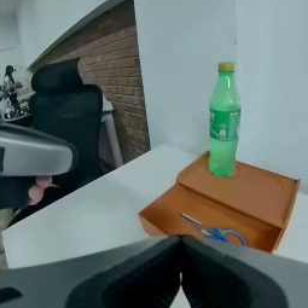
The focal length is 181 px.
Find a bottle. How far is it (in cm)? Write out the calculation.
Position in the image: (225, 121)
Endpoints: (209, 119), (240, 119)
Apparent size = 240 - 209 = 31 px
Actual size ≈ 5.7 cm
Distance from the camera = focal length · actual size / apparent size = 181 · 5.7 / 31 = 33.3 cm
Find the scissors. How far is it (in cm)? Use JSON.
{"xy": [214, 232], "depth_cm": 33.4}
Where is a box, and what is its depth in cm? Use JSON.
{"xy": [268, 200], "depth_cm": 32.5}
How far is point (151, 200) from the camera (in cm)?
44.6
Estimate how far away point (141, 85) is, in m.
1.01
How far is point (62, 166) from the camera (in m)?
0.13
